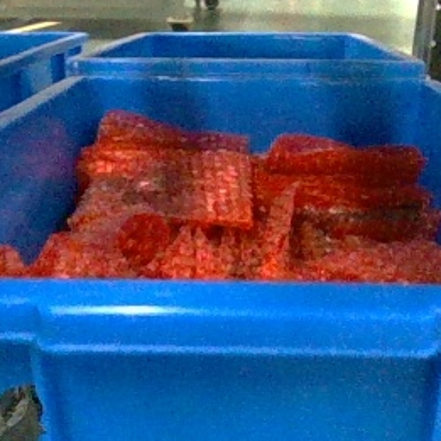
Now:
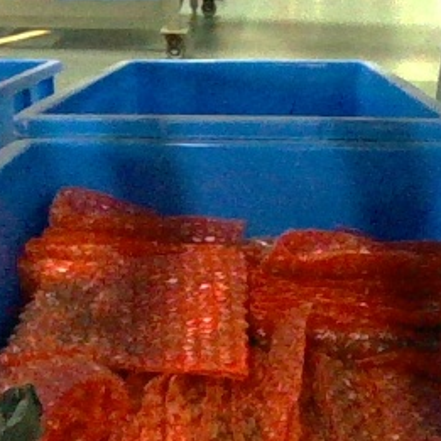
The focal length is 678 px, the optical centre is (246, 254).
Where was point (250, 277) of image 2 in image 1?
[254, 170]
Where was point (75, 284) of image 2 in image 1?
[121, 176]
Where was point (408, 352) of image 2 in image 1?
[371, 222]
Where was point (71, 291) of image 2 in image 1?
[119, 181]
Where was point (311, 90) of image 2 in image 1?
[305, 58]
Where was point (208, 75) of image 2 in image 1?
[216, 45]
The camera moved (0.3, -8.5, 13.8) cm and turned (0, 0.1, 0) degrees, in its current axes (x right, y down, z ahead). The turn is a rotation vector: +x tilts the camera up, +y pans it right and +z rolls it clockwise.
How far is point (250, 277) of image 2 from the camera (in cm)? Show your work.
In image 1: (254, 170)
Lens distortion: small
Without the rotation = (254, 170) rotated by (0, -0.1, 0) degrees = (253, 170)
Disparity in y = 170 - 277 = -107 px
Pixels from centre = 170 - 254 = -84 px
Depth = (focal length * move down - pixels from centre * move ahead) / disparity = (678 * (-8.5) - (-84) * 13.8) / (-107) = (-5763 - (-1159.2)) / (-107) = -4603.8 / (-107) = 43.0 cm
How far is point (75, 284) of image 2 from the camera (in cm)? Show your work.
In image 1: (121, 176)
Lens distortion: small
Without the rotation = (121, 176) rotated by (0, -0.1, 0) degrees = (120, 176)
Disparity in y = 176 - 284 = -108 px
Pixels from centre = 176 - 254 = -78 px
Depth = (focal length * move down - pixels from centre * move ahead) / disparity = (678 * (-8.5) - (-78) * 13.8) / (-108) = (-5763 - (-1076.4)) / (-108) = -4686.6 / (-108) = 43.4 cm
